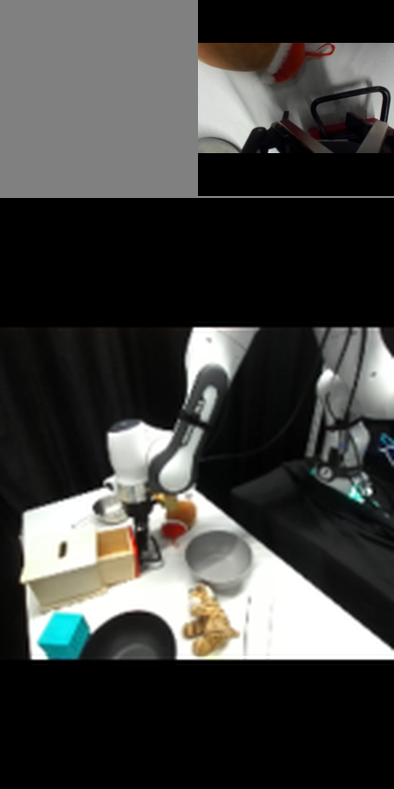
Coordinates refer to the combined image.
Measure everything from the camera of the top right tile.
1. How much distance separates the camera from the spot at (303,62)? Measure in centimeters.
15.3 centimeters
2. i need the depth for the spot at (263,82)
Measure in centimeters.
16.3 centimeters
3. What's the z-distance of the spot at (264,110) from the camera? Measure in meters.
0.180 meters
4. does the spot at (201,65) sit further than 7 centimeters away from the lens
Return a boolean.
true
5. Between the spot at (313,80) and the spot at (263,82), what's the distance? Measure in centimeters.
7.8 centimeters
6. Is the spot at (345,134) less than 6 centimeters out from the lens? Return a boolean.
false
